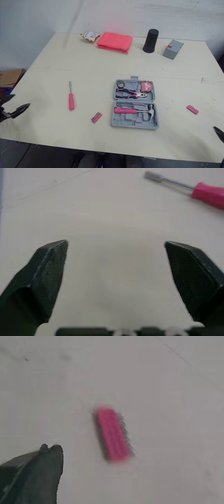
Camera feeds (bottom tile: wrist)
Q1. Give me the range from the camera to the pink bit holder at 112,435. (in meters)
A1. about 0.205 meters

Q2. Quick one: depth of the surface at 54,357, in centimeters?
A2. about 23.6 centimeters

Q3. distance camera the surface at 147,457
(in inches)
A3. about 8.1 inches

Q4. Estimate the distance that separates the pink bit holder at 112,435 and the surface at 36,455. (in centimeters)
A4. about 12.4 centimeters

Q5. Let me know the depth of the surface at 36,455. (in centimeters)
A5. about 8.3 centimeters

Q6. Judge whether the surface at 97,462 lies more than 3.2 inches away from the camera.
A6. yes

